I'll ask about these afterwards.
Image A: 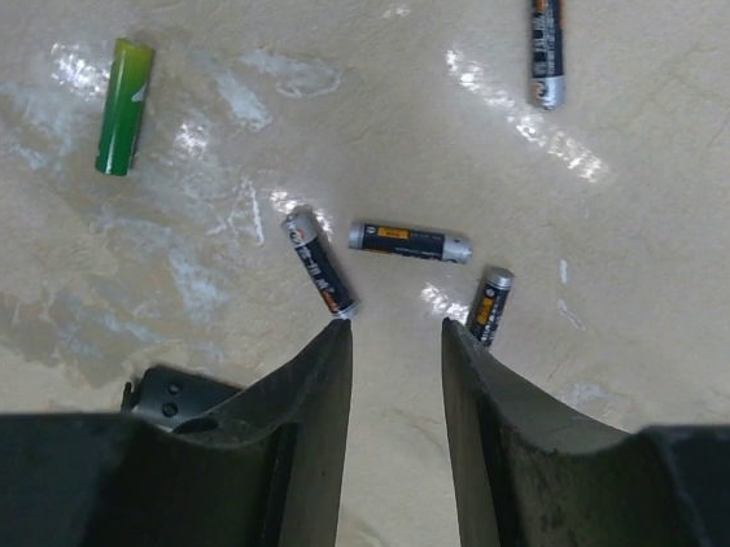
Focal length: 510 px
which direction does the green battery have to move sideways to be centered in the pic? Right
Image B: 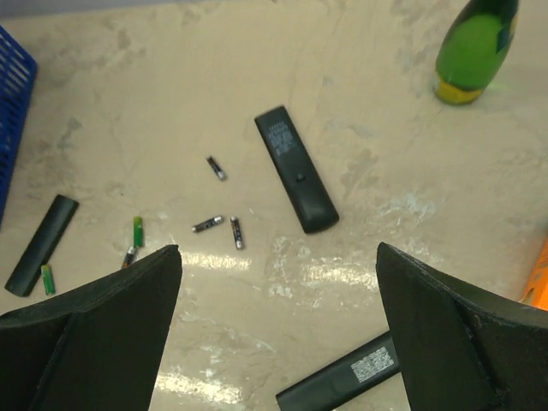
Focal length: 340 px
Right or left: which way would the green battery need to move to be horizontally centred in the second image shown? Right
